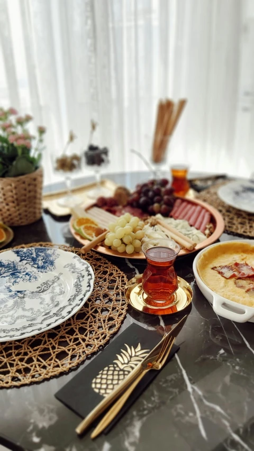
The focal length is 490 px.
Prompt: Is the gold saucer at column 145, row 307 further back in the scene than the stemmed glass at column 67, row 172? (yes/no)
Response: no

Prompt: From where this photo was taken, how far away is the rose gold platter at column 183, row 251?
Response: Estimated at 86.5 cm.

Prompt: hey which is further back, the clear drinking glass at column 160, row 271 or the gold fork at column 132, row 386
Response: It's the clear drinking glass.

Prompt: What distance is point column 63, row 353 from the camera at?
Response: Maybe 67.3 cm.

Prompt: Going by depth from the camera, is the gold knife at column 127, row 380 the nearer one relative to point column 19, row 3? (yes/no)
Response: yes

